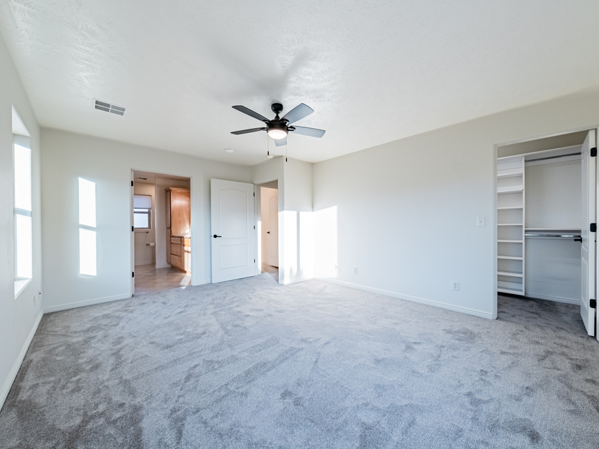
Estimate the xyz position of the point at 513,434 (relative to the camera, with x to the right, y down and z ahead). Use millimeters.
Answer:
(1185, 1159, 1302)

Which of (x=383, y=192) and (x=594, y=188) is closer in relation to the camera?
(x=594, y=188)

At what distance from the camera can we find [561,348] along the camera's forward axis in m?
2.15

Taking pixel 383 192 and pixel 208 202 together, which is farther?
pixel 208 202

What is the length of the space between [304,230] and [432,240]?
2.46 m

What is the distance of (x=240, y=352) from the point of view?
7.48ft

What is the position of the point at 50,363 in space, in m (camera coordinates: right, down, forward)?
(-2.09, 1.17, 2.17)

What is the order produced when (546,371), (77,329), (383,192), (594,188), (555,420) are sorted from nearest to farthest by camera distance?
(555,420), (546,371), (594,188), (77,329), (383,192)

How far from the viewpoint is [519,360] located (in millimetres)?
1981

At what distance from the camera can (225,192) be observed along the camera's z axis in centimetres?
509

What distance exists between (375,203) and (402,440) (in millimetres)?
3247

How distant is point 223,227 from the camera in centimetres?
507

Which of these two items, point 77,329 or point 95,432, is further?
point 77,329

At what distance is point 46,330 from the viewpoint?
2845 mm

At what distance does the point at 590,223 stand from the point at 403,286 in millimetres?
2134

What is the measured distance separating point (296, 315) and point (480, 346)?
1.97m

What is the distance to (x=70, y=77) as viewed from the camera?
2.30 m

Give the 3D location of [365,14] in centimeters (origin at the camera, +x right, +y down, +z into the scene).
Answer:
(43, -133, 154)

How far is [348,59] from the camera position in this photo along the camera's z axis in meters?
1.94

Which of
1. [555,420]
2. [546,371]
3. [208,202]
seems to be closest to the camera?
[555,420]

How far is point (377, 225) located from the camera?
13.3 feet

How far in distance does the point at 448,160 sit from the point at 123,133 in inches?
180

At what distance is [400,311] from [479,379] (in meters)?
1.42
